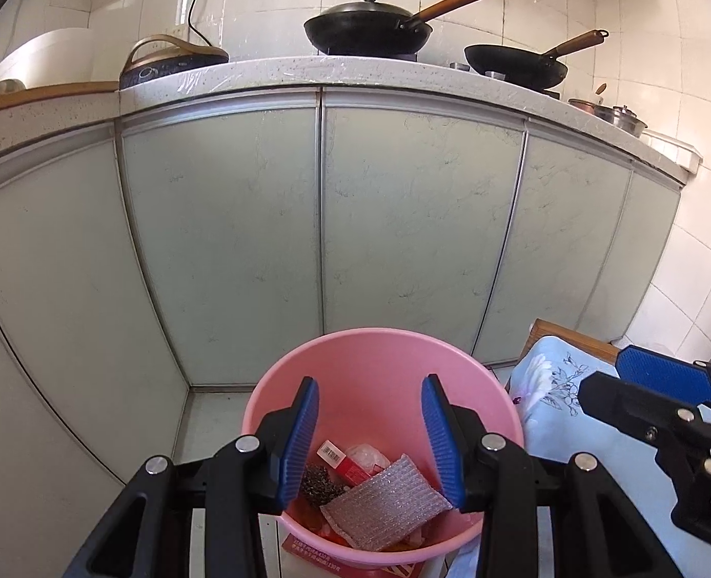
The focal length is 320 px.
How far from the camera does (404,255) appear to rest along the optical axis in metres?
0.634

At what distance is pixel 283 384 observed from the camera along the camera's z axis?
0.906 feet

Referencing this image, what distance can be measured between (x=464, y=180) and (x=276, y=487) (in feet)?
1.977

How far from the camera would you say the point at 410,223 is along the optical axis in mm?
596

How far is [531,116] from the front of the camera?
0.490 meters

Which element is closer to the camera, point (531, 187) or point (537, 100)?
point (537, 100)

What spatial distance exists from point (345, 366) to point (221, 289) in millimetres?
403

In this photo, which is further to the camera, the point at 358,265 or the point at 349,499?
the point at 358,265

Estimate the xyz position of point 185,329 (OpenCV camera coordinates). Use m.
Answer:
(-0.394, 0.087, 0.654)

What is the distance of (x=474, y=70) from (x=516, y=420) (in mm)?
962

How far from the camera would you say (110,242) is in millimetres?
435

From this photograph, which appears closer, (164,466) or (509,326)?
(164,466)

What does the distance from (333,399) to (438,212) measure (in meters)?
0.414

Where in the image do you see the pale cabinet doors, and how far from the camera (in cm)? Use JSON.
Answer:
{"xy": [416, 224], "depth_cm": 59.8}

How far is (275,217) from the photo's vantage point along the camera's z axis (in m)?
0.554

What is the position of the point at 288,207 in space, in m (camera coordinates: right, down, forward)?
(-0.121, -0.147, 0.548)

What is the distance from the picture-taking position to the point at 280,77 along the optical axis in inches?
16.22

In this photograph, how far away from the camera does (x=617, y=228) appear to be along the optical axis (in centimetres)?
65.4
